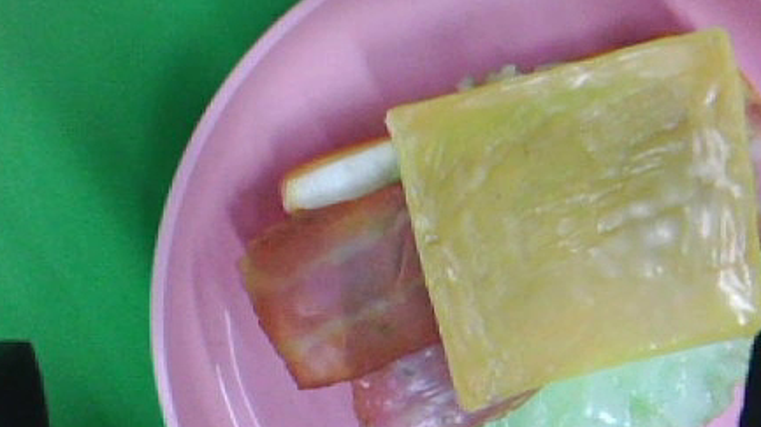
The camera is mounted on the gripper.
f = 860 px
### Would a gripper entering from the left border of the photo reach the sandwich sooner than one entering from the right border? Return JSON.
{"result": "no"}

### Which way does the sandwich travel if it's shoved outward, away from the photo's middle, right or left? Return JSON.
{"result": "right"}

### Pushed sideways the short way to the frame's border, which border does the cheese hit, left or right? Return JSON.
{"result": "right"}

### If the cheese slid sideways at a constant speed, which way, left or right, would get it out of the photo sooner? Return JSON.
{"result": "right"}

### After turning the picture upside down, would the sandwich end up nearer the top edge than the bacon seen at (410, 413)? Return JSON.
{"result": "no"}

